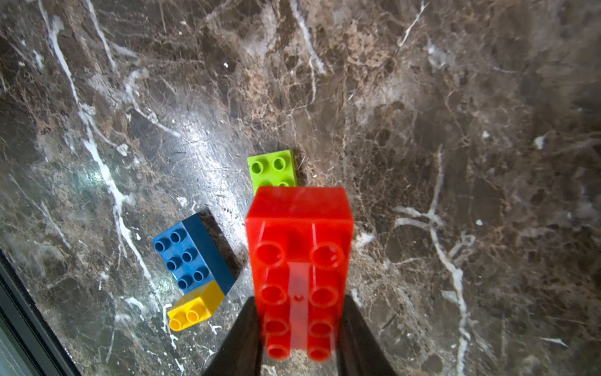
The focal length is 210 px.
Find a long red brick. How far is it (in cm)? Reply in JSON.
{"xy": [299, 260], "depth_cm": 6.8}
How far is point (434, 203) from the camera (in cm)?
14.7
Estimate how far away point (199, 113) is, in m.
0.16
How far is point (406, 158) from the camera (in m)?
0.14
